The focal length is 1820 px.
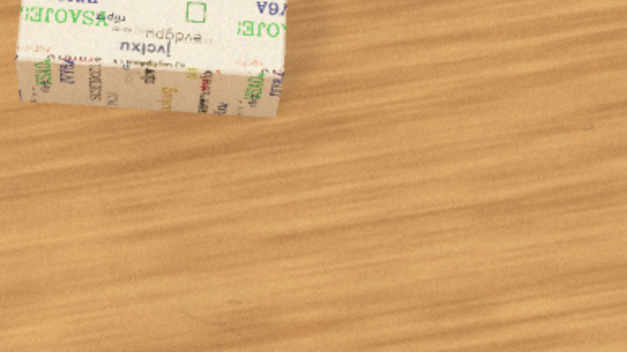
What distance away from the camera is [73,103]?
51.5 centimetres

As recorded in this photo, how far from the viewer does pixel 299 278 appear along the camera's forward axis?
0.504 m

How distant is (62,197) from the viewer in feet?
1.659

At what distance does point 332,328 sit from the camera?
500mm

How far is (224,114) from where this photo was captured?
0.520m

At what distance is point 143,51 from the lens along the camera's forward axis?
0.494 m
